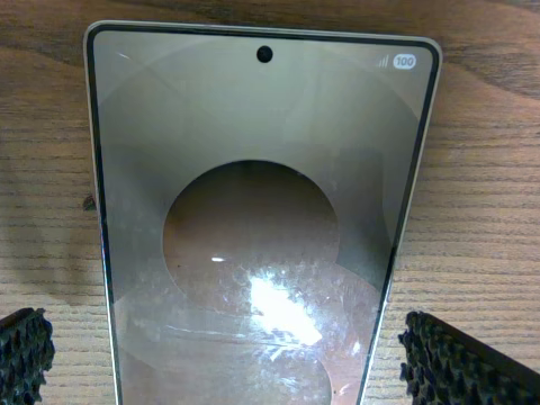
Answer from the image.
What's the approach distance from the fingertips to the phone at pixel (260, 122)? 2.0 cm
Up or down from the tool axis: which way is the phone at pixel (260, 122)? up
